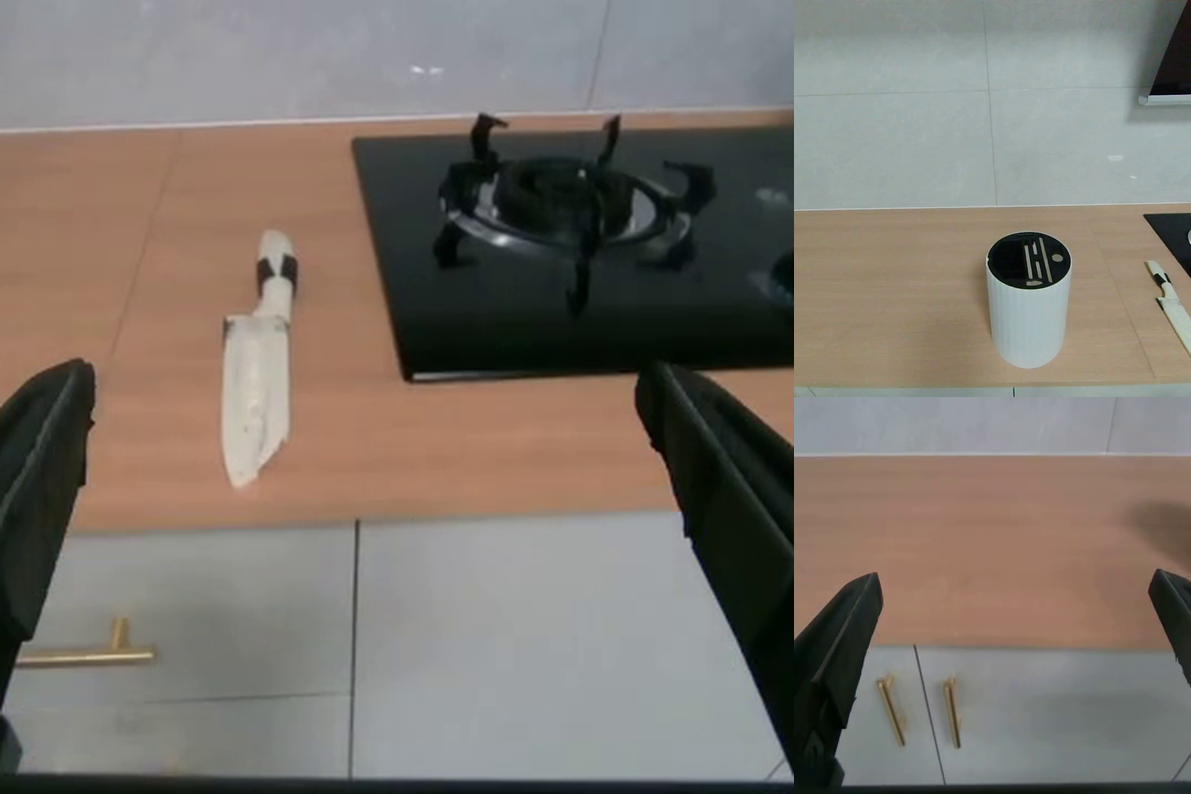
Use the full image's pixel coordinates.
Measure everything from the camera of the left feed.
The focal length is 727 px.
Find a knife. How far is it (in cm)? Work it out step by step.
Pixel: (254, 387)
Opposite edges: (224, 357), (290, 360)
Apparent span = sqrt((290 - 224)^2 + (360 - 357)^2) = 66 px
Physical span: about 4.2 cm
Depth = focal length * physical span / apparent span = 727 * 4.2 / 66 = 46.3 cm
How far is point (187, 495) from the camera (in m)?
0.397
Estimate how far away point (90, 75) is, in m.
0.821
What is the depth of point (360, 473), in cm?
40.5
